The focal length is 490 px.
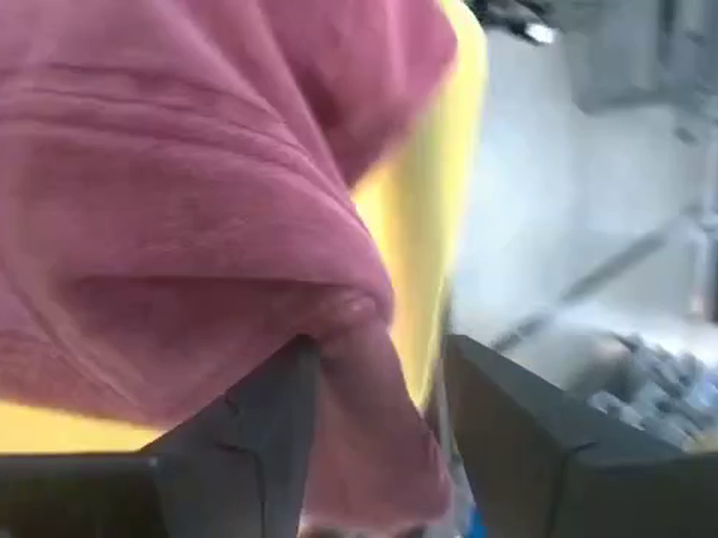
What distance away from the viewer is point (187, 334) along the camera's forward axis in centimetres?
11.2

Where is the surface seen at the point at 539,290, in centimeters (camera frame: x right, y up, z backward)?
(87.2, -10.6, -238.1)

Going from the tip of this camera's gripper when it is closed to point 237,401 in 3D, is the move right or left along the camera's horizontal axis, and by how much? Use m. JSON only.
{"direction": "left", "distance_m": 0.024}

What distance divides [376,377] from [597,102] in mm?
2680

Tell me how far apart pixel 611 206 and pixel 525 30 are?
203.7cm

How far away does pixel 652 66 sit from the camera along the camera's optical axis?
224.5cm

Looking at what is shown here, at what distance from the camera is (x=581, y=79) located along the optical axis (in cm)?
233.9

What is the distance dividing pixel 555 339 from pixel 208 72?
2.73 metres

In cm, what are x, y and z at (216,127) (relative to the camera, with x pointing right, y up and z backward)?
(-3.0, 3.0, -10.1)

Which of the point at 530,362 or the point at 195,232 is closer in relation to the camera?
the point at 195,232

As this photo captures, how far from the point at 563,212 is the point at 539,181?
30.6cm

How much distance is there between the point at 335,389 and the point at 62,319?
0.218 ft

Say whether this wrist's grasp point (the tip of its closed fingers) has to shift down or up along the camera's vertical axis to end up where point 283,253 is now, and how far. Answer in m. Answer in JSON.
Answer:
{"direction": "up", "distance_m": 0.023}

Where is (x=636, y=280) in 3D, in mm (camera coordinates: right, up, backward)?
(1849, -75, -3286)

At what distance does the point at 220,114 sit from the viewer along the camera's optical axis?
101 mm

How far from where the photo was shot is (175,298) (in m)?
0.11

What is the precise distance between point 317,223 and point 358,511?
7.4 centimetres

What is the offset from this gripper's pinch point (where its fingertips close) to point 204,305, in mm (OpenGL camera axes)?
(-42, 11, 0)

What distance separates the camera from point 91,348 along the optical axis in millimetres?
113

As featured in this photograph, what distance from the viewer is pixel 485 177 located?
192.7 centimetres

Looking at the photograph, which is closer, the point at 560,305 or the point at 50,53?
the point at 50,53

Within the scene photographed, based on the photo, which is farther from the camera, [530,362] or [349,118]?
[530,362]

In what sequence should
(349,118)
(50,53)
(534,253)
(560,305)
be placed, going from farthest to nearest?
1. (560,305)
2. (534,253)
3. (349,118)
4. (50,53)

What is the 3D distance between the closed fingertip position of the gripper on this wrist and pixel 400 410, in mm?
15

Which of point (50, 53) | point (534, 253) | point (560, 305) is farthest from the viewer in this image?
point (560, 305)

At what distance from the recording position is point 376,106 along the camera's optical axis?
13.9cm

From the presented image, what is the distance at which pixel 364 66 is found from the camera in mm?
135
